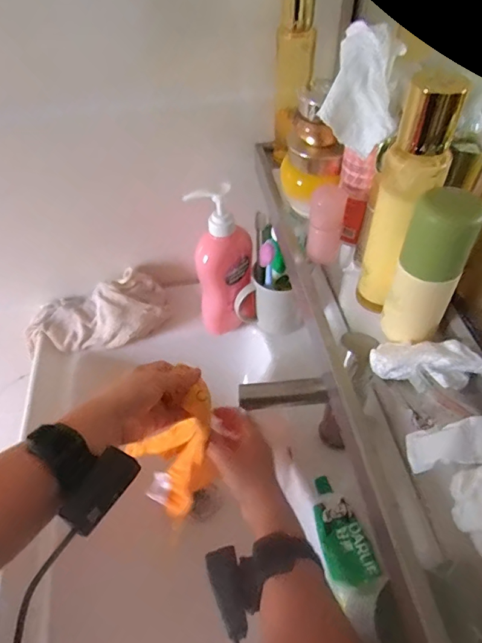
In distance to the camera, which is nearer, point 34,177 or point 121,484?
point 121,484

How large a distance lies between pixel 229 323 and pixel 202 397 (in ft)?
0.709

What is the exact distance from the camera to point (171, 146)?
0.929m

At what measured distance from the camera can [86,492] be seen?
378mm

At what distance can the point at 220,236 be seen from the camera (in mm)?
594

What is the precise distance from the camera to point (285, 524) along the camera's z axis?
0.449 m

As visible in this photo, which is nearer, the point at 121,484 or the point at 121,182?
the point at 121,484

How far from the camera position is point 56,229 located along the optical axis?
97.7 centimetres

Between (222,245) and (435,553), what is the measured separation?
1.422 feet

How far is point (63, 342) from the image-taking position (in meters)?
0.689

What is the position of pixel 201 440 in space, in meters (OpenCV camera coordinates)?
(-0.045, 0.136, 0.507)

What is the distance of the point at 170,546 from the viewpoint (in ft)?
1.792

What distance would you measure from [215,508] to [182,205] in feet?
2.235

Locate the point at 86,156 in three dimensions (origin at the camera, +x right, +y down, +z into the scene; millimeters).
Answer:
(-317, -338, 916)

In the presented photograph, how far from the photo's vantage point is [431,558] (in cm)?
45.3

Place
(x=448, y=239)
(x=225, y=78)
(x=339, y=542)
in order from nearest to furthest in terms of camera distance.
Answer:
(x=448, y=239) → (x=339, y=542) → (x=225, y=78)

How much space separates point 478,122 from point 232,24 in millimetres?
662

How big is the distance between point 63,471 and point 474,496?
0.313 metres

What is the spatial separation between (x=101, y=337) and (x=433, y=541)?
1.691 ft

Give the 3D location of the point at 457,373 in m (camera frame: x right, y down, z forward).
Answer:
(0.155, 0.037, 0.319)

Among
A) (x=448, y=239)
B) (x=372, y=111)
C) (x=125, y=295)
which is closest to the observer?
(x=448, y=239)

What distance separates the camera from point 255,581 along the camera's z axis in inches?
16.11

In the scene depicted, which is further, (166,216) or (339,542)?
(166,216)
